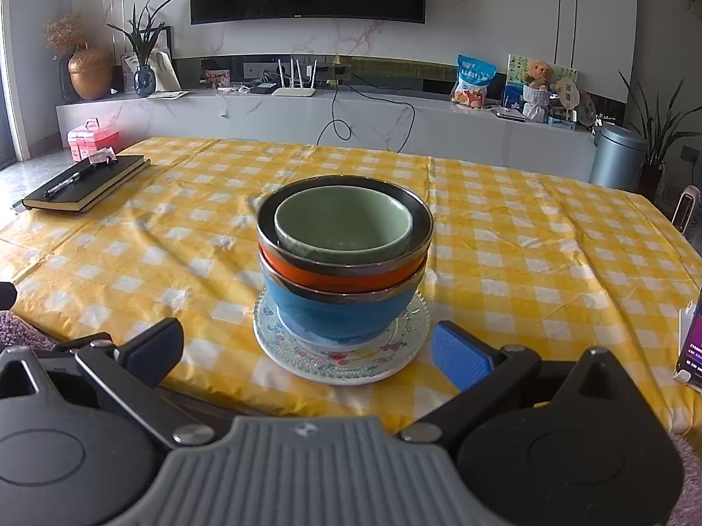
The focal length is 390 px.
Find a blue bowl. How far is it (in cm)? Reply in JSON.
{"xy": [339, 317], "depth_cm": 25.1}
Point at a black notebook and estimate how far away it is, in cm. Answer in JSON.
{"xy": [78, 196], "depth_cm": 51.3}
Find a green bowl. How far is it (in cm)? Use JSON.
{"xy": [325, 224], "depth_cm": 29.7}
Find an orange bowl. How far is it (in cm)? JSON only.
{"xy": [310, 280], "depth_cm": 24.0}
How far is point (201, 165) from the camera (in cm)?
67.5
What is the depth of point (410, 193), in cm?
29.9
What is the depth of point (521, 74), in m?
1.571
